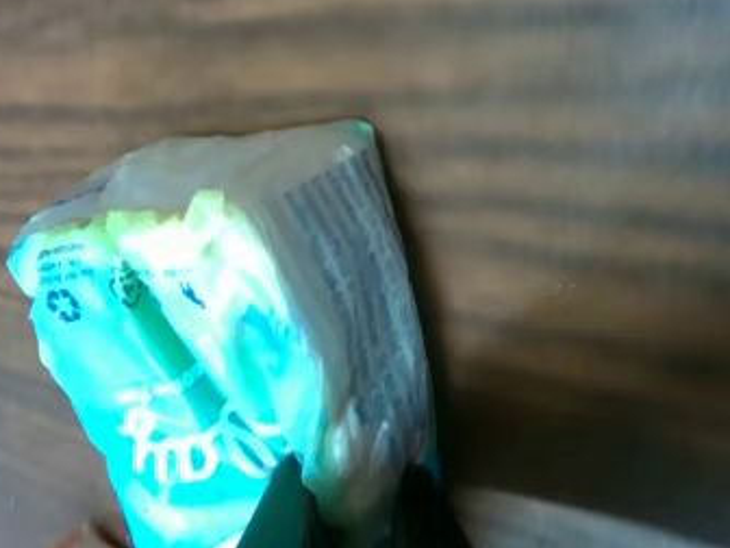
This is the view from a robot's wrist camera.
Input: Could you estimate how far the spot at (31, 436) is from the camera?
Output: Around 18.3 centimeters
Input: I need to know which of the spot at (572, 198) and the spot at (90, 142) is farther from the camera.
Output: The spot at (90, 142)
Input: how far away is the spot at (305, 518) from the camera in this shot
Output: Around 6.9 centimeters
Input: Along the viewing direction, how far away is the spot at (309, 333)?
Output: Around 7.3 centimeters
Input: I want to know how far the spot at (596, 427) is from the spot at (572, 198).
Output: Around 2.9 centimeters
